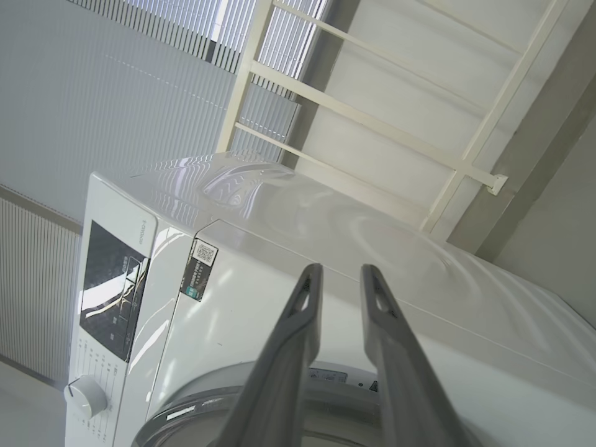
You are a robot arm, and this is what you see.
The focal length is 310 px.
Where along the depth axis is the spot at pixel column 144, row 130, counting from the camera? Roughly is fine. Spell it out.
one hundred twelve centimetres
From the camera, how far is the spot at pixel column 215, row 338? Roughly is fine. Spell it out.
thirty-two centimetres
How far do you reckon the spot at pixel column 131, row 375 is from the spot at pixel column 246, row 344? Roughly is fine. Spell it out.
seventeen centimetres
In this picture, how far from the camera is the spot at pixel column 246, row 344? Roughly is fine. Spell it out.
thirty-one centimetres
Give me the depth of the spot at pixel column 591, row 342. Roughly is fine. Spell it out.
thirty-nine centimetres
